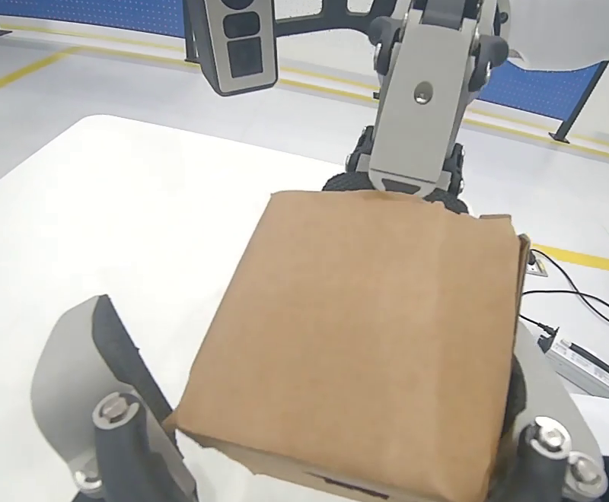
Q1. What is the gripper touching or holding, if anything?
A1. A brown cardboard box

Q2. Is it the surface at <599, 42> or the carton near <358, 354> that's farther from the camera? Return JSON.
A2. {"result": "surface at <599, 42>"}

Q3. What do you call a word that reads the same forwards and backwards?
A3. A palindrome

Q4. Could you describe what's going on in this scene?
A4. A brown cardboard box is in front of the camera, with grey and black robotic grippers around it above a white table. Behind it is a pale floor marked with yellow lines, with blue panels along the far side. Some black cables and a light-colored device are off to the right.

